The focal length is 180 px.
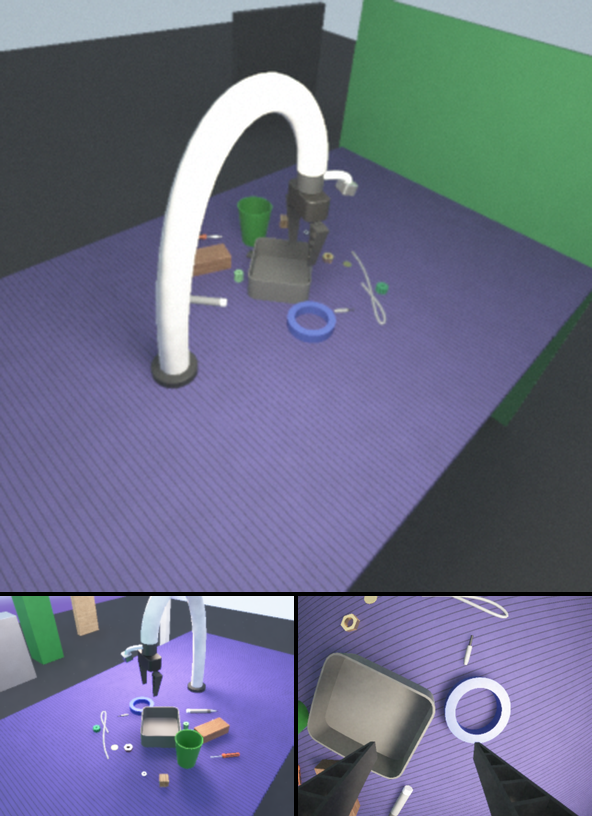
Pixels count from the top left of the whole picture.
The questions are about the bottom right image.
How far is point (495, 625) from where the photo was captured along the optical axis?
265 mm

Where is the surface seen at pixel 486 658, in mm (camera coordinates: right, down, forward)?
(67, -77, 277)

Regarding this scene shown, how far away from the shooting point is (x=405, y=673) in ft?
0.894

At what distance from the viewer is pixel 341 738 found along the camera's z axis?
0.271 metres

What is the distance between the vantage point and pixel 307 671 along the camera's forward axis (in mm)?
252

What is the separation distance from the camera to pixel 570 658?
289 millimetres

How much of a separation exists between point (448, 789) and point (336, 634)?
357 millimetres

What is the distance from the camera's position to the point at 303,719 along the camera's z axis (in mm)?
250

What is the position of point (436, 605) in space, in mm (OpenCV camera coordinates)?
(-12, -158, 250)

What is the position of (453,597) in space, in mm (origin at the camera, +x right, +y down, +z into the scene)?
(16, -171, 245)

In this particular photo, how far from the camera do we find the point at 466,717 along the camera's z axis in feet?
0.981

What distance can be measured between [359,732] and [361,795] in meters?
0.158

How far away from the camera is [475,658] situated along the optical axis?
27.6cm

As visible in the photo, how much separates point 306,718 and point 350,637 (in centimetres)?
17.1

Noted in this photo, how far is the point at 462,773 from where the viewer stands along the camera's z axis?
0.327 m
